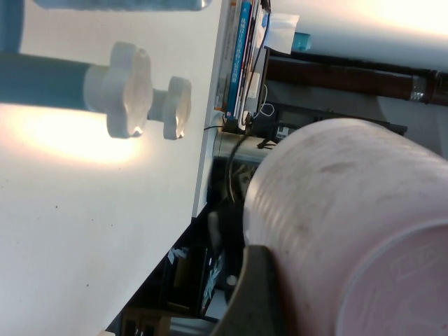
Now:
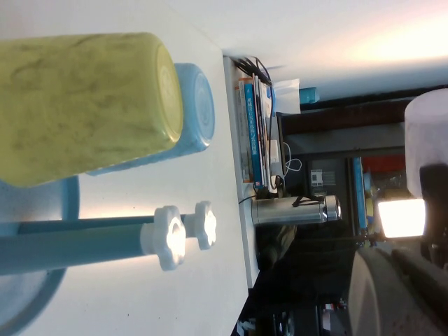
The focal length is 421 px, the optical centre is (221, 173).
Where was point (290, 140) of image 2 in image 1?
[268, 86]
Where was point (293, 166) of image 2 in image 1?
[265, 110]
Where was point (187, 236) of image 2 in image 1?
[151, 118]
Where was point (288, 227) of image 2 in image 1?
[247, 167]
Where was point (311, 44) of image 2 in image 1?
out of view
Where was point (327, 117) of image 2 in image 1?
[311, 71]
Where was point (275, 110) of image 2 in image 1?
[266, 43]
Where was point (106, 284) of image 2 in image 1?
[37, 165]
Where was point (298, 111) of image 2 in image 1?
[288, 52]
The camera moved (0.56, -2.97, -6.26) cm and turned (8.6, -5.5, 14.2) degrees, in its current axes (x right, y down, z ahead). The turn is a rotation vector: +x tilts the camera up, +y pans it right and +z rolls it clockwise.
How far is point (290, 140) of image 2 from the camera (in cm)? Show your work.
Same point in image 1: (268, 86)
Lens distortion: small
Without the rotation = (268, 86) rotated by (-8.6, 5.5, -14.2) degrees = (293, 135)
Parallax in y = 135 − 140 = -5 px, too small to triangulate
Depth ≈ 302.6 cm
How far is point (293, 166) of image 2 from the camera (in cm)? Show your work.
Same point in image 1: (265, 110)
Lens distortion: small
Without the rotation = (265, 110) rotated by (-8.6, 5.5, -14.2) degrees = (296, 159)
Parallax in y = 159 − 166 = -7 px, too small to triangulate
Depth ≈ 208.3 cm
